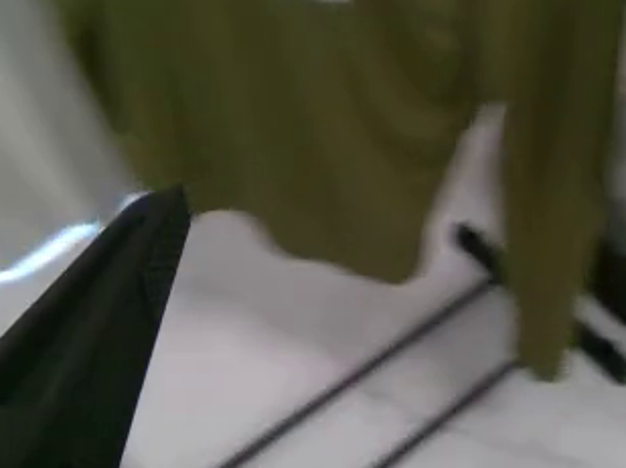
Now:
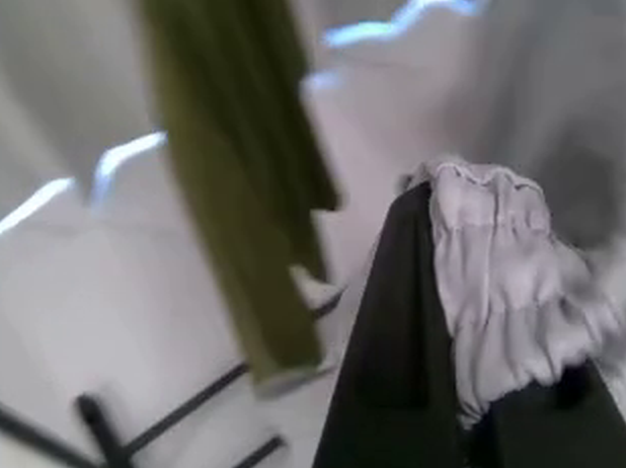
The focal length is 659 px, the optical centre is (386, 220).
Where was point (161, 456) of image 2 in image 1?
out of view
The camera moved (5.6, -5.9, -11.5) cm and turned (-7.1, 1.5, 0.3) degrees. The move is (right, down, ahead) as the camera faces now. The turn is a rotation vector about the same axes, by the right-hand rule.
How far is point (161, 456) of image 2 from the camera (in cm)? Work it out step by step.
In image 1: out of view, so can't triangulate
Depth ~ 105.3 cm
